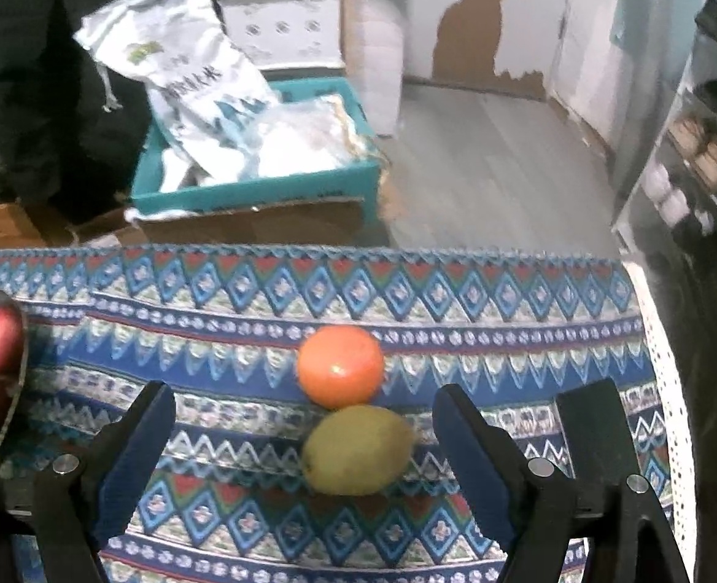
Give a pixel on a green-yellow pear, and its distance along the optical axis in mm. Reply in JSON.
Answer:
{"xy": [357, 449], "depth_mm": 218}

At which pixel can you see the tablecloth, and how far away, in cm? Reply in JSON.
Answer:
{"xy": [258, 537], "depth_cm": 23.0}

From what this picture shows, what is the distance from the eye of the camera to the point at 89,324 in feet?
0.938

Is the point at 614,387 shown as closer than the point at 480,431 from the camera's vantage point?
No

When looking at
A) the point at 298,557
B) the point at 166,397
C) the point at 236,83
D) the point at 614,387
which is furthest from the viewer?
the point at 236,83

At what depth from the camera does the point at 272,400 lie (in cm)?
29.5

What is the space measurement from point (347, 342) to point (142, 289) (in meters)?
0.208

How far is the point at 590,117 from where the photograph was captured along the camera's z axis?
1279 mm

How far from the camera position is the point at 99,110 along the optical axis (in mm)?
486

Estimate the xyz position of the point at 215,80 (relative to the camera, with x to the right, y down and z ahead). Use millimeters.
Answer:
(-216, -337, 502)

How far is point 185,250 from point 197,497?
234 millimetres

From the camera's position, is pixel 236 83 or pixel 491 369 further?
pixel 236 83

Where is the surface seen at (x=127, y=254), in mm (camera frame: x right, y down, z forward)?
(-234, -39, 336)

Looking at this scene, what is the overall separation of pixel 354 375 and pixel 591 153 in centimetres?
149.8

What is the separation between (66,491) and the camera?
52mm

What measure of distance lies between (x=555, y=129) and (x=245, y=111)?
1343 mm

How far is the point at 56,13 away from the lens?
31.3 centimetres

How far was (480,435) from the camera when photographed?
0.086 m

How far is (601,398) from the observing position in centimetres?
29.0
